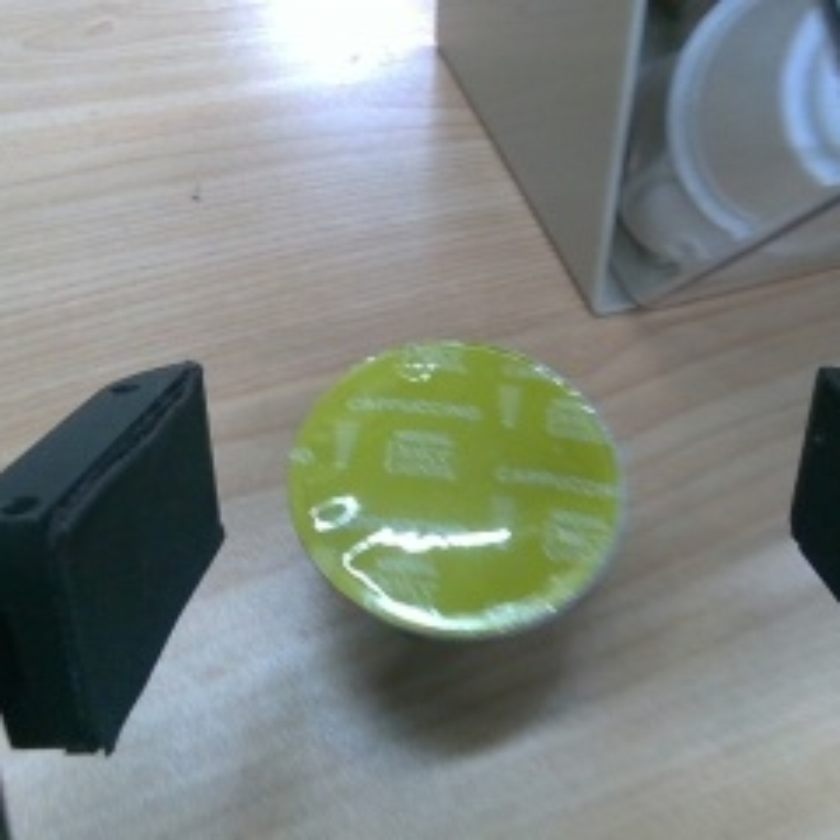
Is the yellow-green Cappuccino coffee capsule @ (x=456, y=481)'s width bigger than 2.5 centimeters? Yes
